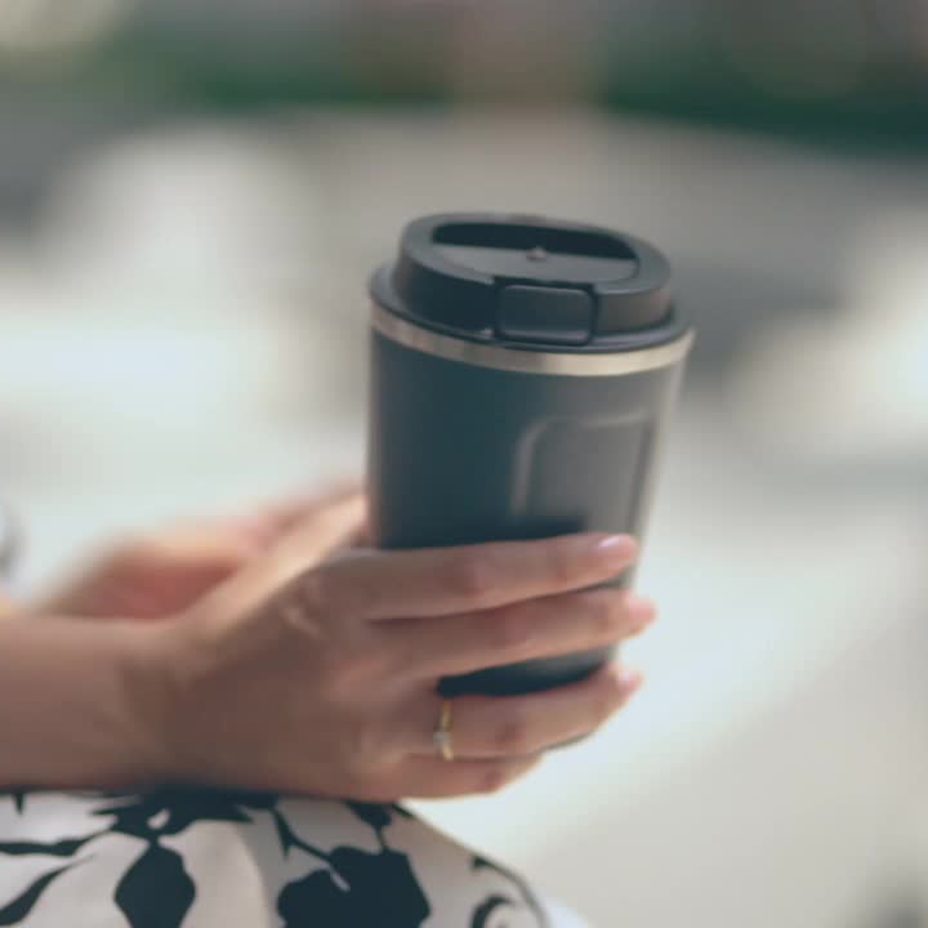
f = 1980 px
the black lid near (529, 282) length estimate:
0.083m
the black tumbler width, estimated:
0.086m
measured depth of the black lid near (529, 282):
0.550m
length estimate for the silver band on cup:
0.087m
